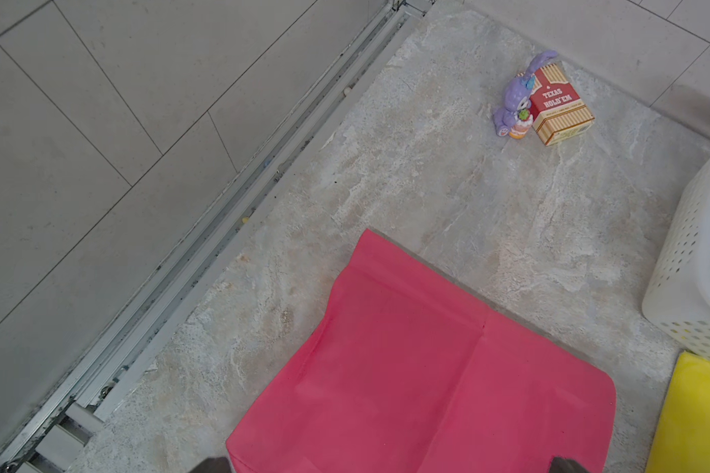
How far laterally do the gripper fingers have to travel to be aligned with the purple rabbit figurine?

right: 13.7 centimetres

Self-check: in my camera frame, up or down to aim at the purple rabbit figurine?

up

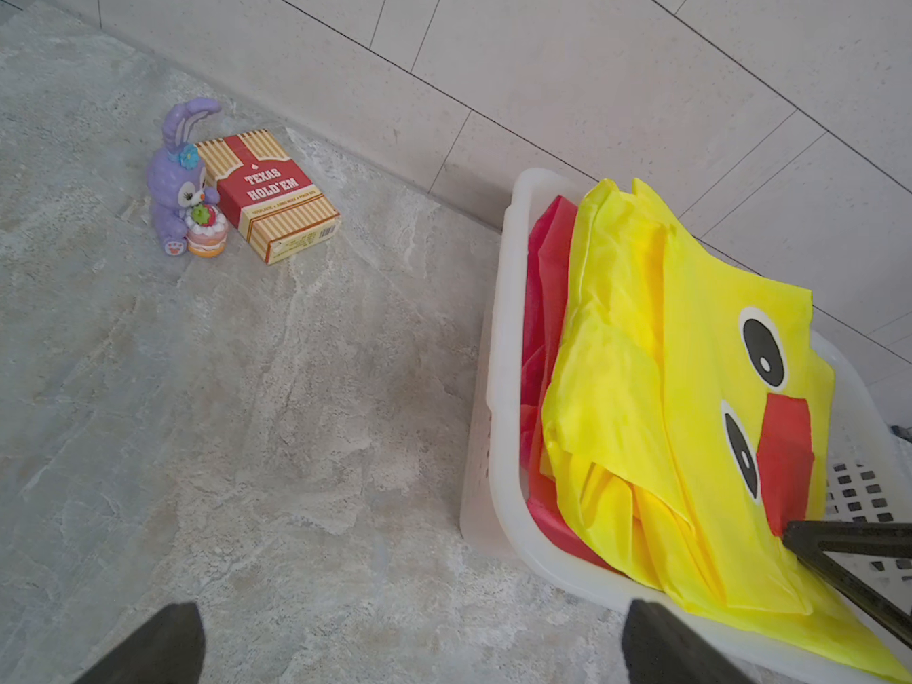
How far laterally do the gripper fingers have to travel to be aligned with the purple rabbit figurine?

left: 13.8 centimetres

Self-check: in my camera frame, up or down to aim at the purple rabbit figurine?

up

